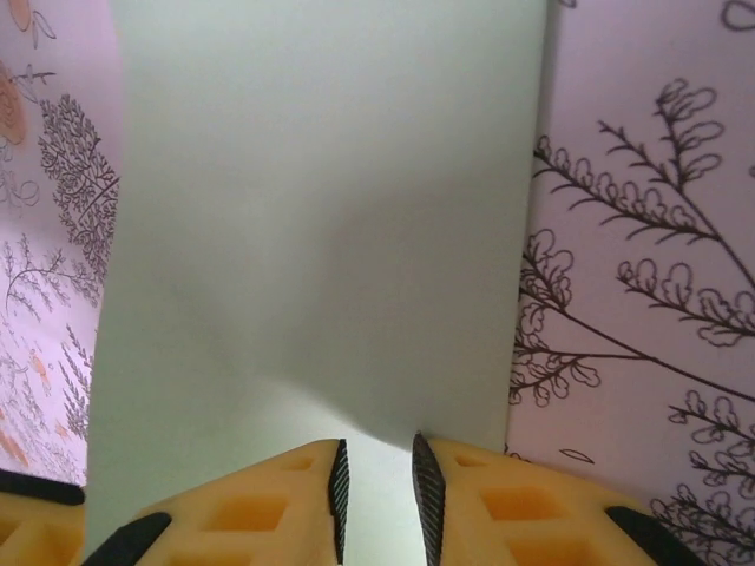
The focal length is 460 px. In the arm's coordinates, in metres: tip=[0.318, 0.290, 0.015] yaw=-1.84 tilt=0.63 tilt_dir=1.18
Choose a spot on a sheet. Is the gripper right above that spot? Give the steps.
Sheet: pixel (319, 236)
Where the gripper would land: (395, 449)
Offset right in the image ≈ -0.016 m
Offset up in the image ≈ 0.043 m
Image right, in the arm's axes = (cos(yaw), sin(yaw)) = (cos(-1.84), sin(-1.84)) = (-0.266, -0.964)
Image up, in the arm's axes = (-sin(yaw), cos(yaw)) = (0.964, -0.266)
Move = offset right × image right + offset up × image up = -0.016 × (-0.266, -0.964) + 0.043 × (0.964, -0.266) = (0.046, 0.004) m
New position = tip + move = (0.318, 0.290) + (0.046, 0.004) = (0.364, 0.294) m
Length of the move = √(0.046² + 0.004²) = 0.046 m
Lined up (within 0.02 m)? 0.046 ≥ 0.02, so no
